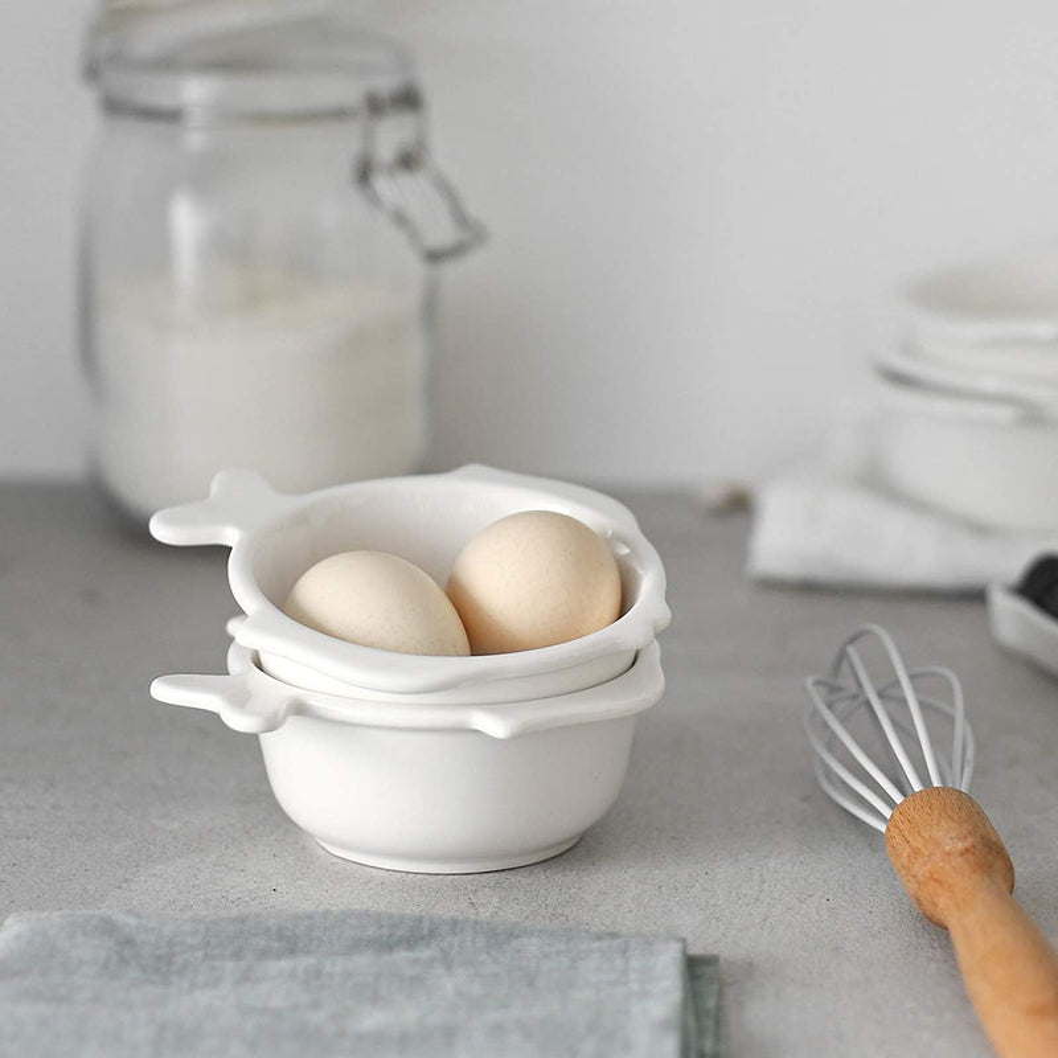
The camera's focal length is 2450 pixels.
The whisk wire loop at (889,725) has a width of 5 centimetres.
The actual distance between the whisk wire loop at (889,725) and the cream-colored egg at (377,605) is close to 17 centimetres.
The length of the white ceramic bowl at (425,542) is about 16 centimetres.
